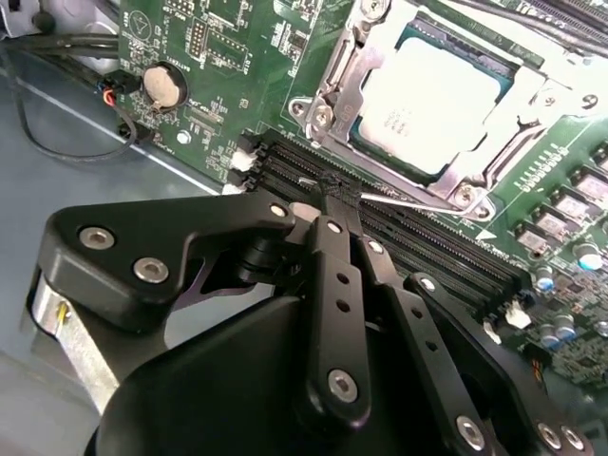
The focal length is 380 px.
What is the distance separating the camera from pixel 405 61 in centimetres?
13.6

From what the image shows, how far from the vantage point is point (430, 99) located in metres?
0.140

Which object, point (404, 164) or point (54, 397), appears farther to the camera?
point (404, 164)

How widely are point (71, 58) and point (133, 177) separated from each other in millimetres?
92

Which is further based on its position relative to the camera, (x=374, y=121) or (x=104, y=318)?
(x=374, y=121)

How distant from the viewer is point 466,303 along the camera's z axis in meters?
0.193

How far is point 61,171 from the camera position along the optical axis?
0.593ft

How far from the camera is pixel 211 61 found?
0.563ft

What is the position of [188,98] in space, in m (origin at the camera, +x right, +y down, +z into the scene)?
(-0.057, -0.064, 0.187)

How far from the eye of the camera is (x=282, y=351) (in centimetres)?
7.3

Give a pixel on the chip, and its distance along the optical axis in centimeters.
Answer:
(432, 96), 13.9 centimeters

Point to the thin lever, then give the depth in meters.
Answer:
(408, 201), 0.174 meters

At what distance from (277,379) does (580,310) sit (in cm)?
17.4

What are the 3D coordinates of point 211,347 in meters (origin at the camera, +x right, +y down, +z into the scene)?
(-0.016, 0.021, 0.066)

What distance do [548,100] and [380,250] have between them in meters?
0.079

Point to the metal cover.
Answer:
(351, 95)

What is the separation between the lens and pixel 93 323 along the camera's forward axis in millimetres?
68

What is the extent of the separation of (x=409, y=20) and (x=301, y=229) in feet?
0.269

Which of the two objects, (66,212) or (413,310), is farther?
(413,310)

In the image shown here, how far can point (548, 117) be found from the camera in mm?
133
